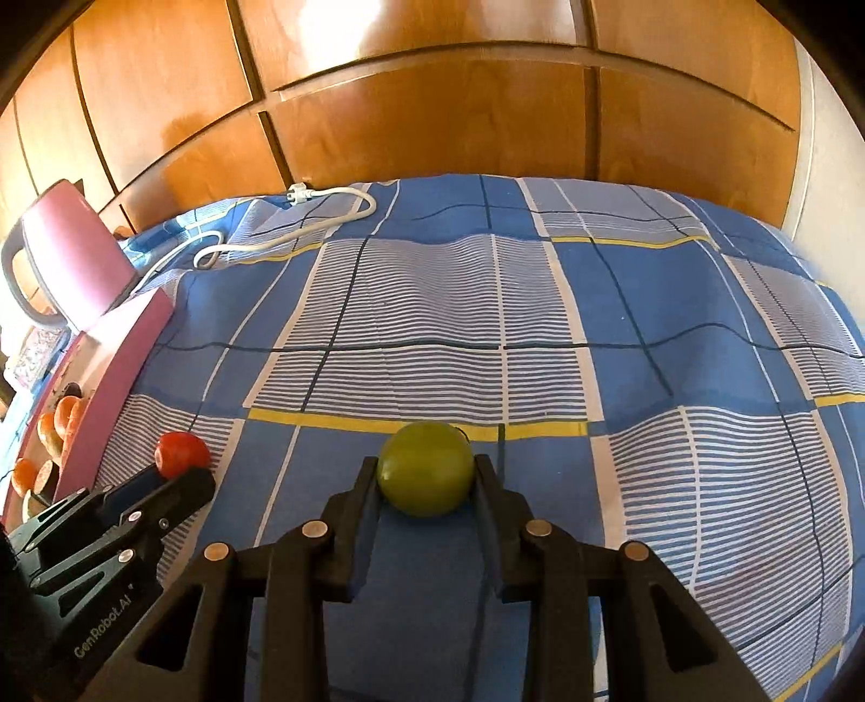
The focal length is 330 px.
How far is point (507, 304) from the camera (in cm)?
17.6
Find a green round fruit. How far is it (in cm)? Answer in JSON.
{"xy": [425, 471], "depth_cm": 10.0}
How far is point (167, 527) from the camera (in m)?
0.098
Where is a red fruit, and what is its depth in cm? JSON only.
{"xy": [178, 452], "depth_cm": 12.5}
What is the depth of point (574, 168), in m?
0.310
